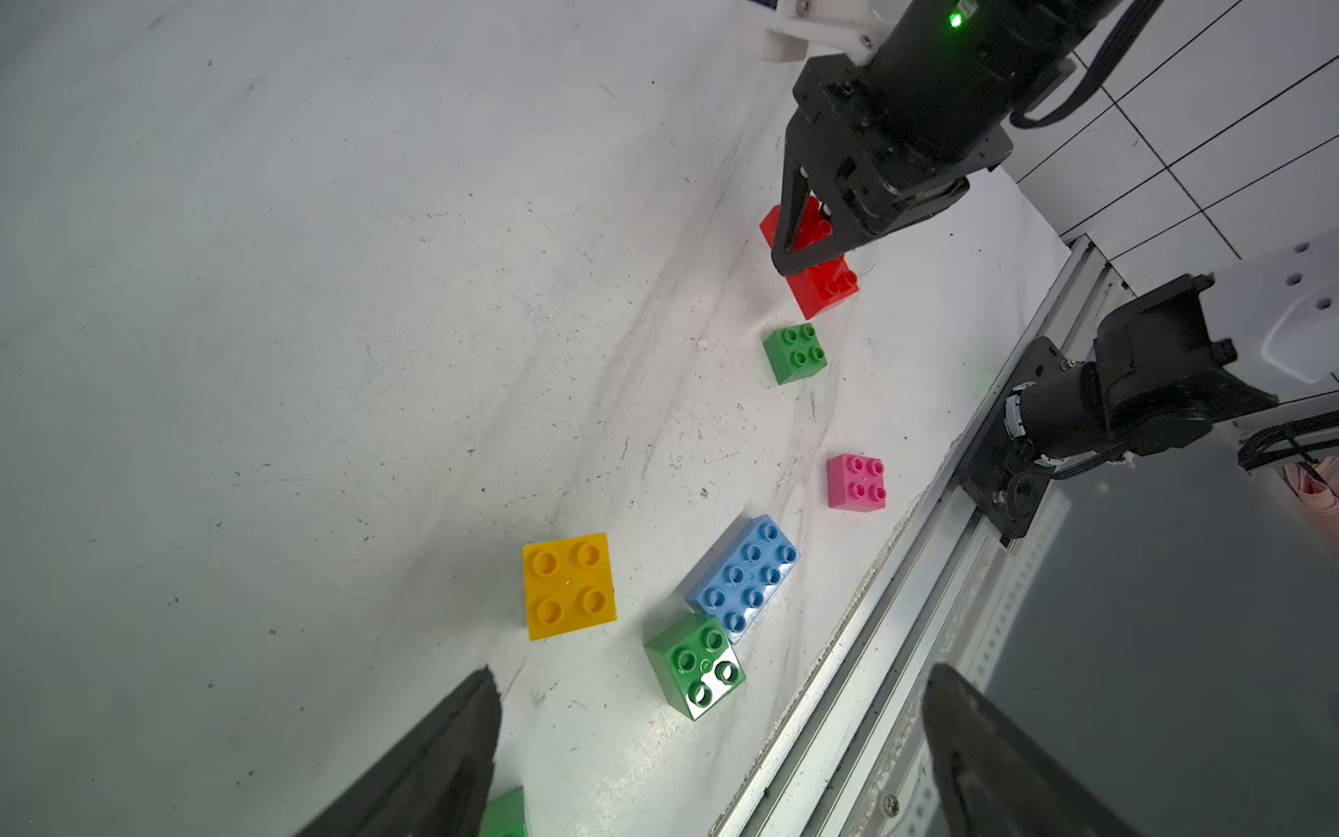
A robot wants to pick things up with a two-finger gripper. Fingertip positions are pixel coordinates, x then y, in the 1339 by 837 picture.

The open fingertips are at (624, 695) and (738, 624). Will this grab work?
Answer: Yes

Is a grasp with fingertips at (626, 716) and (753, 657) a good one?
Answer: Yes

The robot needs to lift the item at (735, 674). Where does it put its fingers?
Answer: [[621, 709], [739, 613]]

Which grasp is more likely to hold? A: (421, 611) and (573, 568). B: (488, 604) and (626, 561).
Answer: B

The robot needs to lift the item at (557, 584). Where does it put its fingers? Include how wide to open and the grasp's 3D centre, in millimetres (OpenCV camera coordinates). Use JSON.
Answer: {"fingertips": [[492, 598], [623, 571]], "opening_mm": 53, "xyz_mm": [-54, 64, 196]}

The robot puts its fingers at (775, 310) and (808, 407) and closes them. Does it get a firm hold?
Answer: Yes

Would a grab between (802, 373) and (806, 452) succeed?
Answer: No

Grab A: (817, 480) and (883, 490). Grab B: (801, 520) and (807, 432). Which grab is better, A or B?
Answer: A

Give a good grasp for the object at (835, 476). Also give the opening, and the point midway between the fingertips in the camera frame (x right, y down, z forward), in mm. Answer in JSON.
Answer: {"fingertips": [[842, 529], [842, 442]], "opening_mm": 56, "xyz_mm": [101, 40, 316]}

